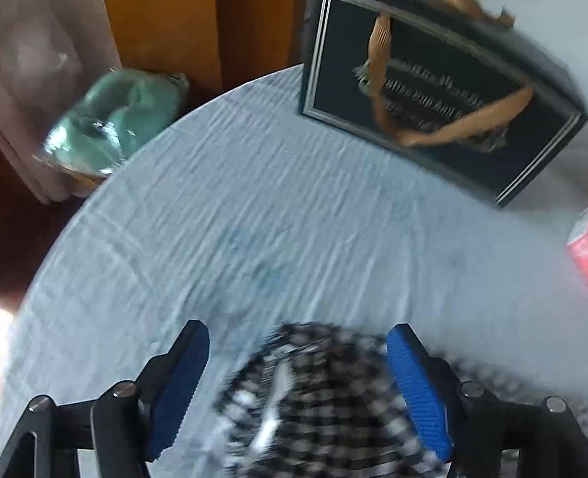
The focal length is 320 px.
The point at x=342, y=332 is how far from the camera, in centimetres? Just the number.
Answer: 24.3
The point at x=236, y=193 is how far from the camera, in centimetres? Just the number.
Answer: 29.4
The point at x=496, y=105 is how far from the camera, in centimetres? Just the number.
Answer: 21.7
The point at x=478, y=413 is how far from the camera, in centimetres? Just the number.
Answer: 6.4
The point at x=520, y=373 is how far from the camera, in centimetres? Just the number.
Answer: 23.7
The point at x=295, y=204 is how far from the camera, in centimetres? Just the number.
Answer: 29.5
Less than 48 centimetres between the lens and the point at x=392, y=70? Reply YES or NO.
Answer: YES
